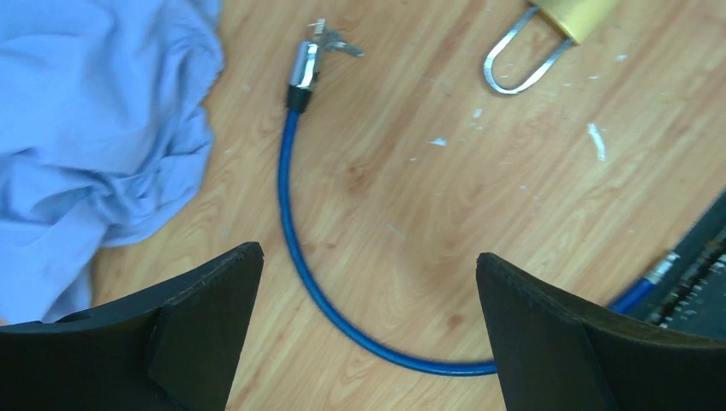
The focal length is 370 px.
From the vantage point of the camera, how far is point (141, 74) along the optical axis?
0.30 m

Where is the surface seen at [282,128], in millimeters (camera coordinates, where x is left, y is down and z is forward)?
(85, -78, 358)

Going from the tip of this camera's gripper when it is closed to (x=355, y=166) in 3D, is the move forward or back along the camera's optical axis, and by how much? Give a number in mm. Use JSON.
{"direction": "forward", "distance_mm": 205}

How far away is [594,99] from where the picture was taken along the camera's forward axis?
1.047 ft

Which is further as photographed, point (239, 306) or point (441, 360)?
point (441, 360)

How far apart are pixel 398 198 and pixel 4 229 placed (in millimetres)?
337

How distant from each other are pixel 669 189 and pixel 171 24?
0.46m

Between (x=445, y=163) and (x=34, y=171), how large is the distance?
349 millimetres

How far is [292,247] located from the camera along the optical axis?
0.36 metres

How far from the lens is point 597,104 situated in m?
0.32

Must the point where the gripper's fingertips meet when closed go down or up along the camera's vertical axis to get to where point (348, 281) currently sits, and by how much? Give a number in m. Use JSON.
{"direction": "down", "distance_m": 0.053}

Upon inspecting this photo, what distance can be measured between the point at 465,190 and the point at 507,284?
0.24m

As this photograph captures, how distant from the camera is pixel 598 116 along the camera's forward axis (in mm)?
321

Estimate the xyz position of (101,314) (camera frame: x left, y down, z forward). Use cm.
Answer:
(5.6, 2.2, 7.7)

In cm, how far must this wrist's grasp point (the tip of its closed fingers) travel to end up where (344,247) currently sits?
21.9

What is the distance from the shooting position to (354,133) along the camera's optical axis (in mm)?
350

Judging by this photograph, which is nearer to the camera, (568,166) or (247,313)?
(247,313)

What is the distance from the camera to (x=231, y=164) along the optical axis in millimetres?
370

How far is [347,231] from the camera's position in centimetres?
36.4

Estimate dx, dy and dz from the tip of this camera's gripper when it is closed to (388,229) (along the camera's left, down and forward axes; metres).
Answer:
(-0.019, 0.001, 0.209)

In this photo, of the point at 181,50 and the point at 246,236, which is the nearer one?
the point at 181,50

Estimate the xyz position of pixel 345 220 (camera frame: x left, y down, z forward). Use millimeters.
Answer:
(24, 11, 363)

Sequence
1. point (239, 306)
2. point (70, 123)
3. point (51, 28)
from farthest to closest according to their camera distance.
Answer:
point (51, 28) > point (70, 123) > point (239, 306)

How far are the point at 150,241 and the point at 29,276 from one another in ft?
0.33

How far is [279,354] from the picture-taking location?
1.286ft

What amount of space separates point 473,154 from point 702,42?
0.20 metres

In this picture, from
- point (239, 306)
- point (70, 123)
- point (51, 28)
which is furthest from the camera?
point (51, 28)
